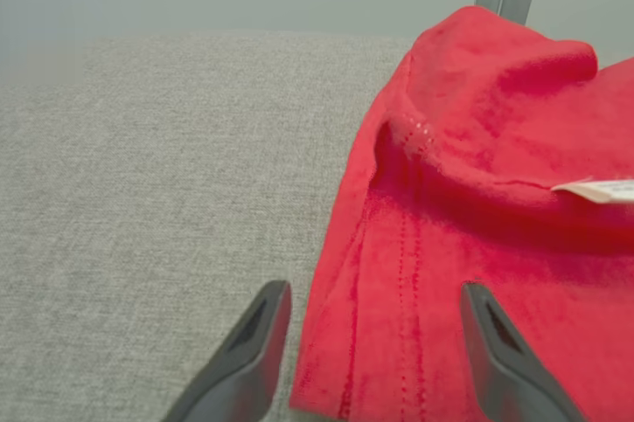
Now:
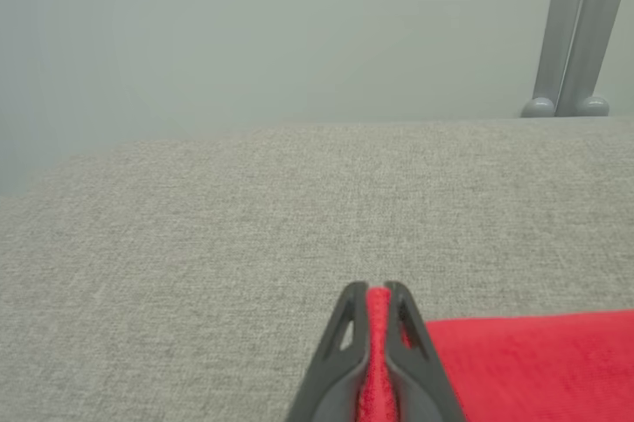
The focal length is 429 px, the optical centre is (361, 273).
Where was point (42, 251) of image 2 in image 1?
[46, 84]
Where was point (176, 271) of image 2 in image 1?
[157, 92]
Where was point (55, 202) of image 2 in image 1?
[51, 61]
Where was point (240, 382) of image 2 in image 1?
[205, 140]
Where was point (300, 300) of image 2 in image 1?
[249, 106]
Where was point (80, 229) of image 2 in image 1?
[76, 73]
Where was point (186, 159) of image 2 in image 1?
[162, 39]
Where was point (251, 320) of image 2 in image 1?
[214, 114]
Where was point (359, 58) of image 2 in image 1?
[315, 3]
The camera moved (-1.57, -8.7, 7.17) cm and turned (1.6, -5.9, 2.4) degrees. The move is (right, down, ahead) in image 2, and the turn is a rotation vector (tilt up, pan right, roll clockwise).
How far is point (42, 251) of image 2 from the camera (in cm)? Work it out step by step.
Match in image 1: (46, 84)
Lens distortion: too large to triangulate
Depth: about 19.5 cm
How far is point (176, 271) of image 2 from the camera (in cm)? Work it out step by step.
Match in image 1: (157, 92)
Lens distortion: small
Without the rotation = (157, 92) rotated by (-1.6, 5.9, -2.4) degrees = (204, 121)
Parallax in y = 121 - 271 = -150 px
Pixels from centre = 121 - 273 = -152 px
Depth = (focal length * move down - pixels from centre * move ahead) / parallax = (429 * (-8.7) - (-152) * 7.17) / (-150) = (-3732.3 - (-1089.84)) / (-150) = -2642.46 / (-150) = 17.6 cm
